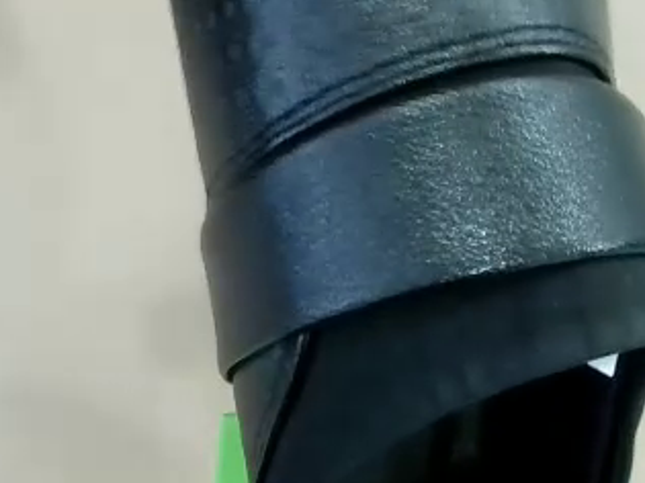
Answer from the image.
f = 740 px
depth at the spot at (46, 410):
12.0 in.
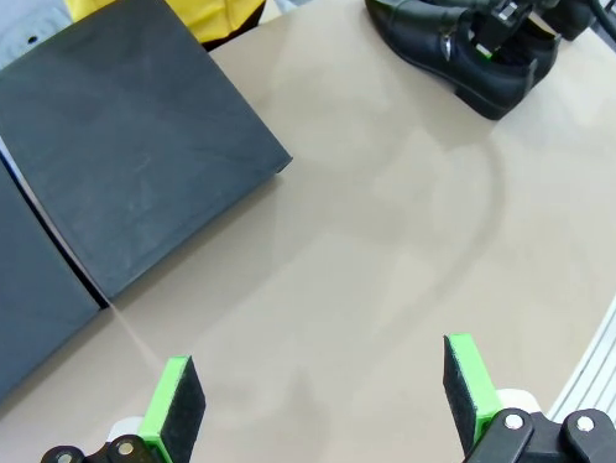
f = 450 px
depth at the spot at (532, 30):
20.9 in.
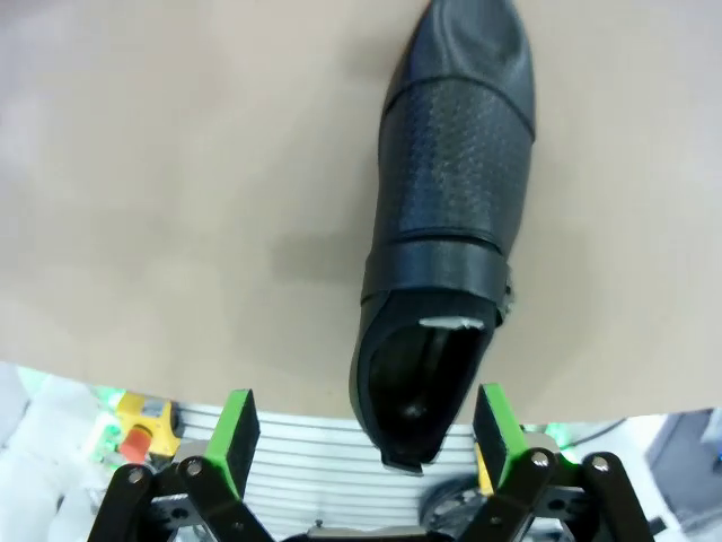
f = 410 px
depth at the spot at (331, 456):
21.6 in.
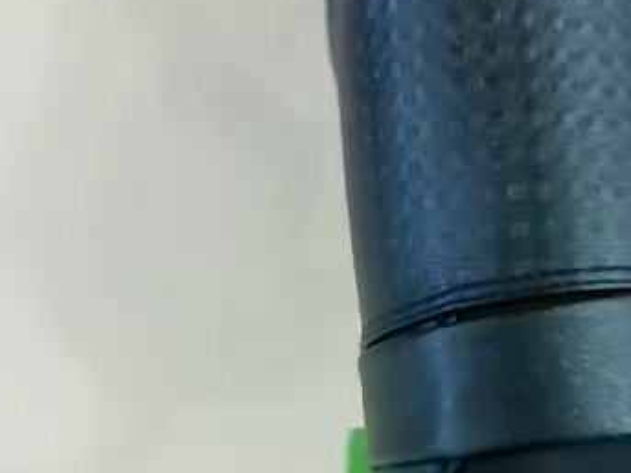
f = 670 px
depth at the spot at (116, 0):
10.9 in.
